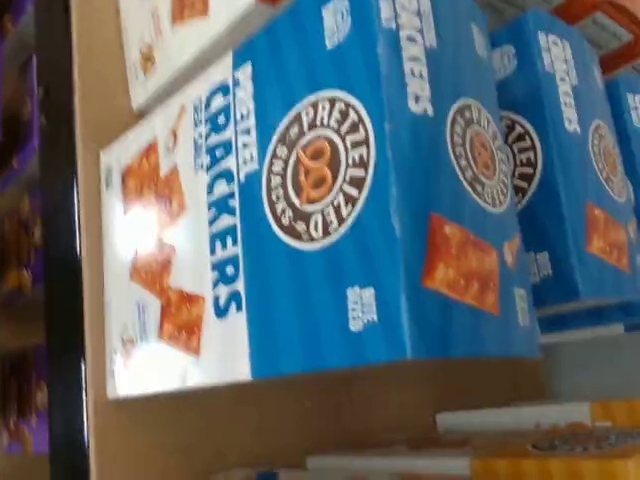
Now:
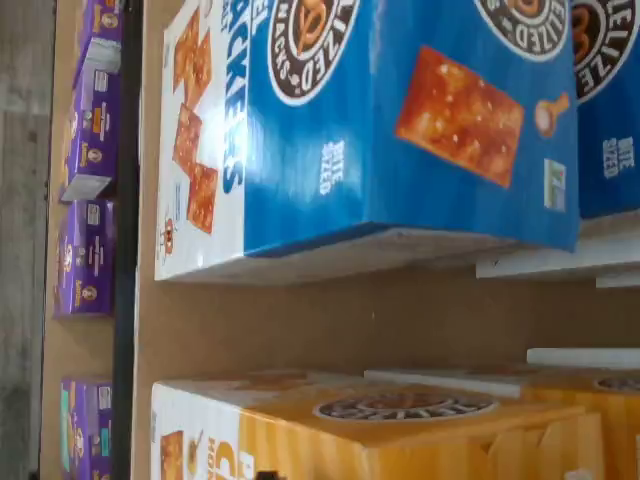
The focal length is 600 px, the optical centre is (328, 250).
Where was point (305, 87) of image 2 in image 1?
[315, 235]
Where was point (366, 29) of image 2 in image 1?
[384, 199]
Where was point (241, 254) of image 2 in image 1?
[248, 377]
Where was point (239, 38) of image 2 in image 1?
[223, 180]
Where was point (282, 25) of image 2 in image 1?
[278, 178]
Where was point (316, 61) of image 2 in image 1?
[326, 215]
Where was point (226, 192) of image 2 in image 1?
[219, 318]
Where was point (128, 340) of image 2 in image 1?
[75, 463]
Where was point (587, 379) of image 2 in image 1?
[519, 444]
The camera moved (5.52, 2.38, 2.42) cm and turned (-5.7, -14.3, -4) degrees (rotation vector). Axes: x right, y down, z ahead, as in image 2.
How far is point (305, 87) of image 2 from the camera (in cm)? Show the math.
Same point in image 1: (315, 235)
Lens distortion: small
Without the rotation = (315, 235) rotated by (5.7, 14.3, 4) degrees = (471, 178)
Disparity in x = 471 - 305 = 166 px
Pixels from centre = 471 - 328 = 143 px
Depth = (focal length * move right - pixels from centre * move ahead) / disparity = (600 * 5.52 - 143 * 2.42) / 166 = (3312 - 346.06) / 166 = 2965.94 / 166 = 17.9 cm
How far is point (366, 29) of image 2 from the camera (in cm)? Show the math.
Same point in image 1: (384, 199)
Lens distortion: small
Without the rotation = (384, 199) rotated by (5.7, 14.3, 4) degrees = (550, 143)
Disparity in x = 550 - 366 = 184 px
Pixels from centre = 550 - 328 = 222 px
Depth = (focal length * move right - pixels from centre * move ahead) / disparity = (600 * 5.52 - 222 * 2.42) / 184 = (3312 - 537.24) / 184 = 2774.76 / 184 = 15.1 cm
